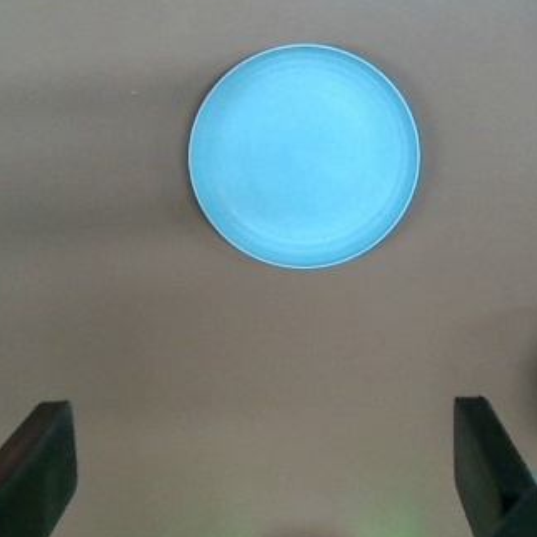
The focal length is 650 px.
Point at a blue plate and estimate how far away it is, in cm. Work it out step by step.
Position in the image: (302, 137)
Edges: (189, 156), (419, 156)
Span in pixels = 419 - 189 = 230 px
Real span ~ 20.4 cm
Distance = focal length * real span / span in pixels = 650 * 20.4 / 230 = 57.7 cm
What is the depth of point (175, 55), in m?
0.563
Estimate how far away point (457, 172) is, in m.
0.593
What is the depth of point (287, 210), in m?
0.594
